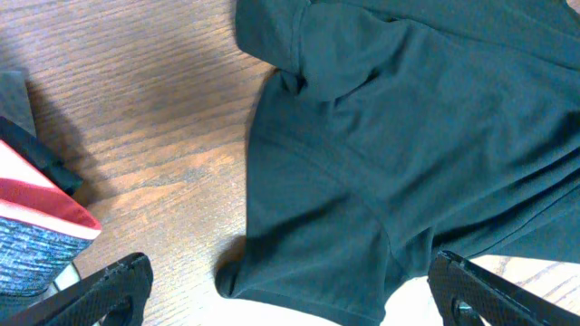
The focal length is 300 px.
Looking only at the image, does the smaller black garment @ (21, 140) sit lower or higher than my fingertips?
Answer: Higher.
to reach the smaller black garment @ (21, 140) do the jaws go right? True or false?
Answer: False.
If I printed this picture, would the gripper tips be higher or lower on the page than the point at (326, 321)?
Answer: Higher.
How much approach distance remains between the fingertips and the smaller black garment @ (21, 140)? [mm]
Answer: About 101 millimetres.
